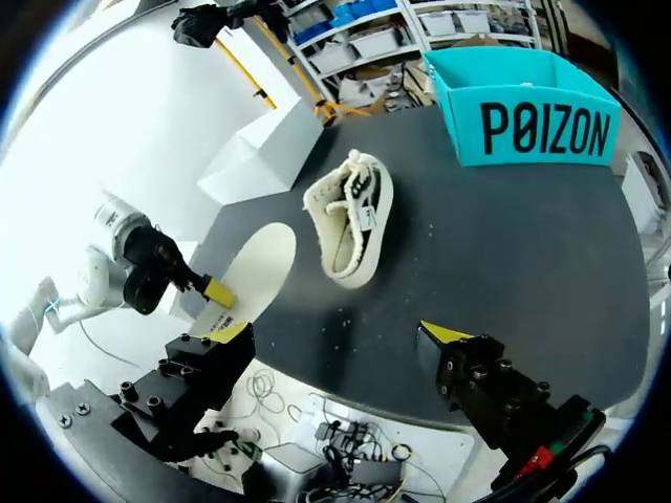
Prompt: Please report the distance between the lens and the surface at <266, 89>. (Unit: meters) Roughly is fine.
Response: approximately 1.68 meters

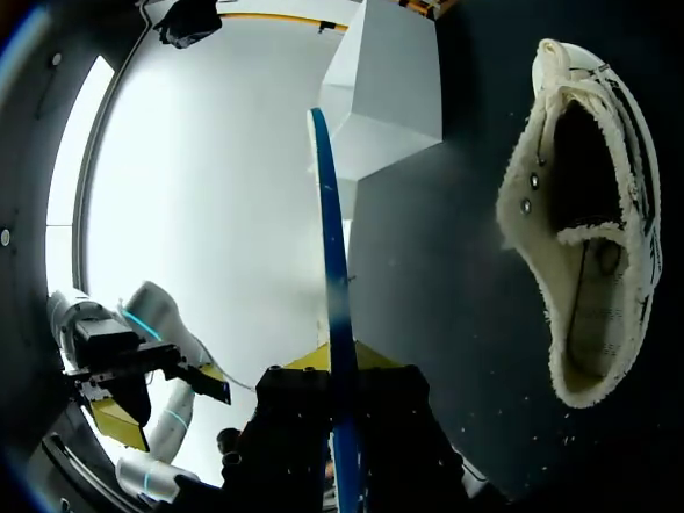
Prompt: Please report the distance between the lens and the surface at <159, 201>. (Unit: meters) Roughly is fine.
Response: approximately 1.17 meters

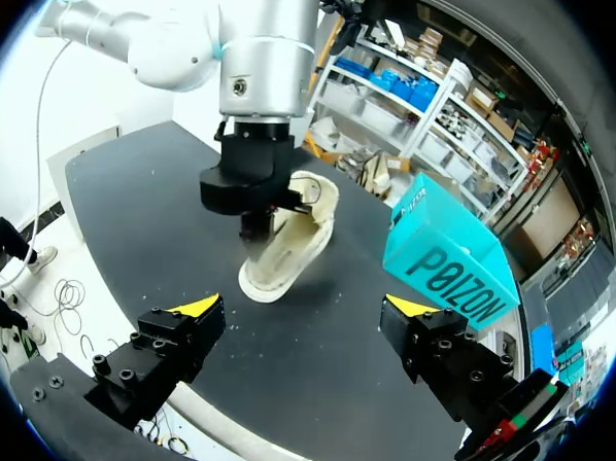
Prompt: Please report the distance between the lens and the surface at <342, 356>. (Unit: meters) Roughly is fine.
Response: approximately 0.30 meters

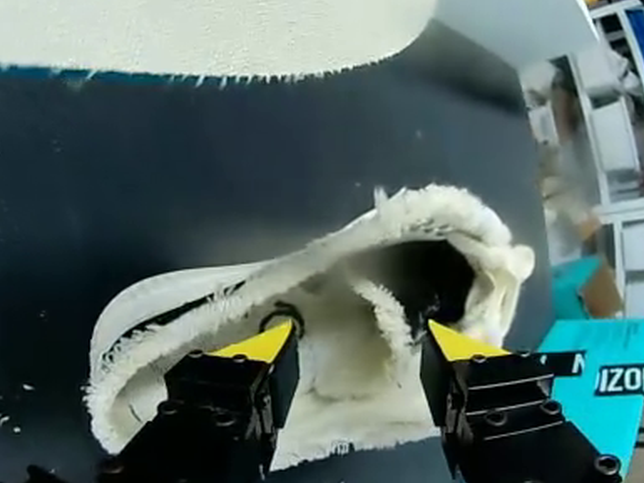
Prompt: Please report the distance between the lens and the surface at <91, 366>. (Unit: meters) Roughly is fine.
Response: approximately 0.12 meters

